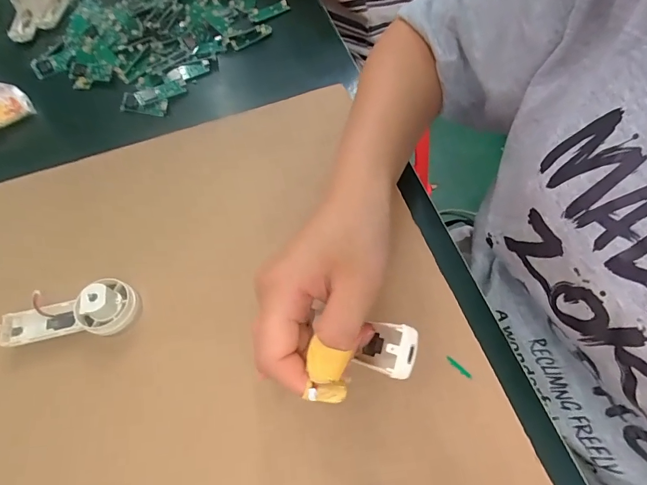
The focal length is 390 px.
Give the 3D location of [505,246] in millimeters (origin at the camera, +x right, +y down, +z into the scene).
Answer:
(129, 3, 272)

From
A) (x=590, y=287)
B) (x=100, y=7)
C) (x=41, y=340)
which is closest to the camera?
(x=590, y=287)

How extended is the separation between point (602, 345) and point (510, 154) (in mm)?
136

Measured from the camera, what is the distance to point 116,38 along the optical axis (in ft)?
1.527

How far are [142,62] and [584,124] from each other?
444 mm

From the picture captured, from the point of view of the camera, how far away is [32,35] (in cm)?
49.1

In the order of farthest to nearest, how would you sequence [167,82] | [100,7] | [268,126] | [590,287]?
[100,7] → [167,82] → [268,126] → [590,287]

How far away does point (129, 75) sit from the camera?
17.51 inches

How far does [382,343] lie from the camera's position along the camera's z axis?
20.8 centimetres

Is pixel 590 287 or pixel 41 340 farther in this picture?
pixel 41 340

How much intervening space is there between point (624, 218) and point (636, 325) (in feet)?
0.172

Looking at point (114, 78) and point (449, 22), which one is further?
point (114, 78)

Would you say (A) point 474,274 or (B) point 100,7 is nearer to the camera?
(A) point 474,274

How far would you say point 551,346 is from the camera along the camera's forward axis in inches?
11.56

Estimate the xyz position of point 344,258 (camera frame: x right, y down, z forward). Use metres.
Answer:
(0.011, 0.008, 0.193)

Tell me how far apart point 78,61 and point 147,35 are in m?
0.081

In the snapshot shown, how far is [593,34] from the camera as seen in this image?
0.211 meters

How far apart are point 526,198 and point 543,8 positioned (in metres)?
0.111

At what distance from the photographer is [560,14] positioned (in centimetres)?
21.9

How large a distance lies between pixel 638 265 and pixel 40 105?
53.8cm

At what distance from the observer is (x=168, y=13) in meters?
0.470

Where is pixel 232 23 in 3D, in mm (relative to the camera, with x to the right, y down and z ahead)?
(-109, -266, 480)

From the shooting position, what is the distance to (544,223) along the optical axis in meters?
0.225
